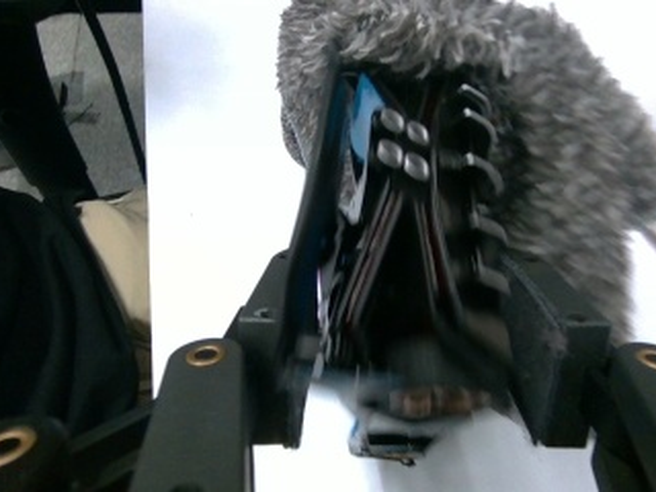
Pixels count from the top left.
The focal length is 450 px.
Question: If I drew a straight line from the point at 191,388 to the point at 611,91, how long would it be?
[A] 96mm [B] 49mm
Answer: A

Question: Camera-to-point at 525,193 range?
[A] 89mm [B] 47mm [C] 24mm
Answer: A

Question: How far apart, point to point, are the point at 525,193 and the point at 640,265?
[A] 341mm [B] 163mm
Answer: B

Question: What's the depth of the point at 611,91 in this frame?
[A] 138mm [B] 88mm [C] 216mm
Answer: B

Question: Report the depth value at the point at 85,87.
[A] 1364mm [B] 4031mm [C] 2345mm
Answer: A

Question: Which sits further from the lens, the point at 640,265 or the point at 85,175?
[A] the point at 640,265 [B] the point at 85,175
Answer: B

